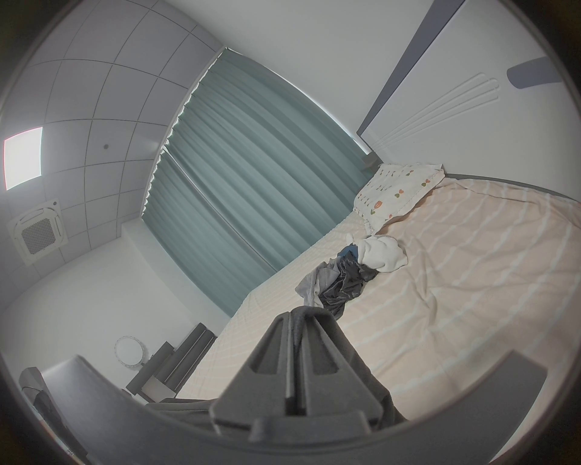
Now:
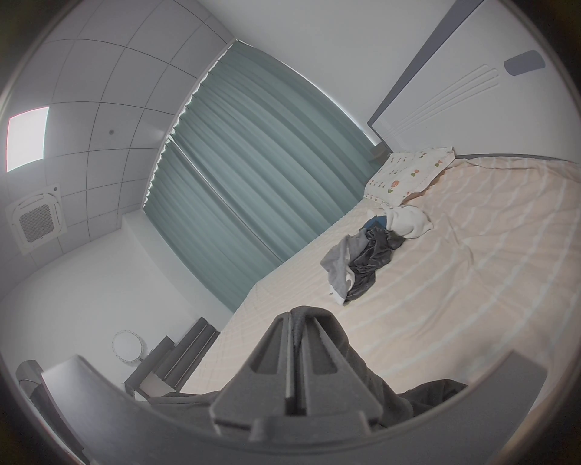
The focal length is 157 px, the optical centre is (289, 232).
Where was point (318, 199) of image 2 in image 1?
[309, 209]
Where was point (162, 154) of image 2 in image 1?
[158, 165]
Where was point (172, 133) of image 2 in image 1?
[166, 143]
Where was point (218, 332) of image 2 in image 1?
[215, 338]
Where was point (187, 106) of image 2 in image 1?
[179, 117]
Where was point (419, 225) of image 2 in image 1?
[391, 261]
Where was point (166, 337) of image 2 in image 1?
[166, 342]
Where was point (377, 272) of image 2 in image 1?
[346, 304]
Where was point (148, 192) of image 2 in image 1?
[146, 202]
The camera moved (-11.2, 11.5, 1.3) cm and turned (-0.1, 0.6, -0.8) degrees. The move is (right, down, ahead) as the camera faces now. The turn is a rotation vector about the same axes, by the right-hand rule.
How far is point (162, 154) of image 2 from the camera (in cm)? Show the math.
Match in image 1: (158, 165)
Lens distortion: too large to triangulate
Depth ≈ 194.4 cm
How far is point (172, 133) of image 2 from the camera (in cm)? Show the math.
Match in image 1: (166, 143)
Lens distortion: too large to triangulate
Depth ≈ 178.5 cm
